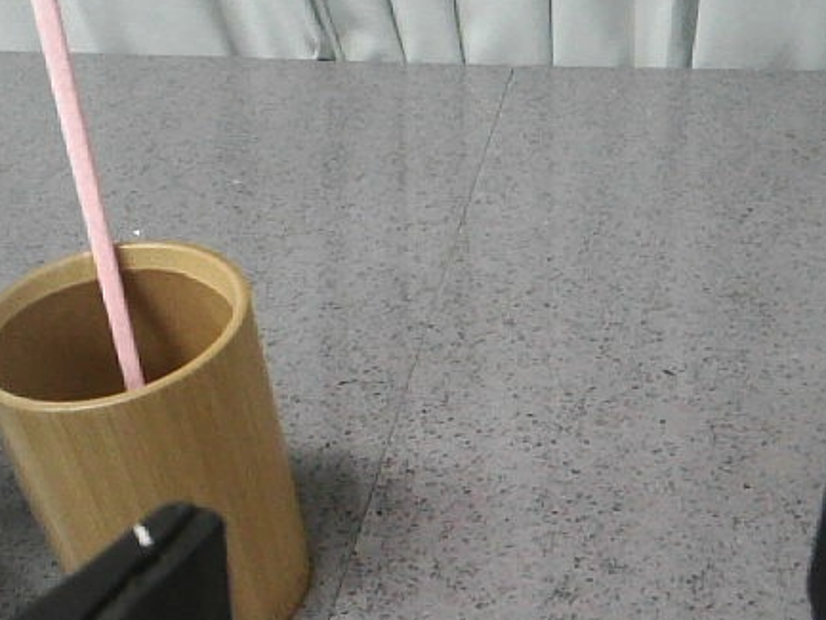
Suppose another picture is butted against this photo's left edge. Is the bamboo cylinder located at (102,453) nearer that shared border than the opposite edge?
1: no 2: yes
2: yes

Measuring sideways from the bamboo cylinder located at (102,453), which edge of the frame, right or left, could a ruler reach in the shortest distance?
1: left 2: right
1: left

